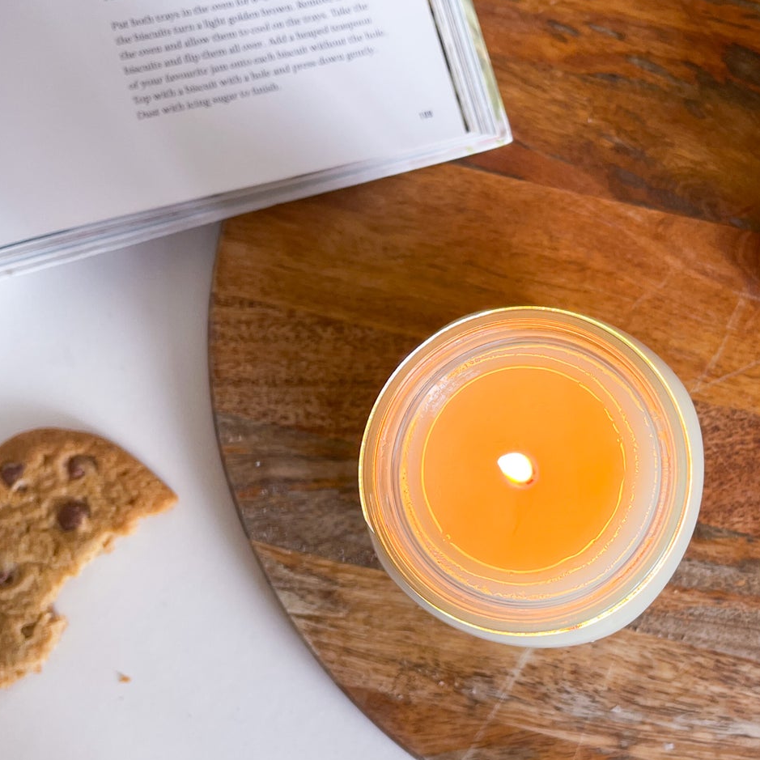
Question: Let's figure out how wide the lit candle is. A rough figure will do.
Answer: 3 inches.

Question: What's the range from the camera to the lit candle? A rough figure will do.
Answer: 13 inches.

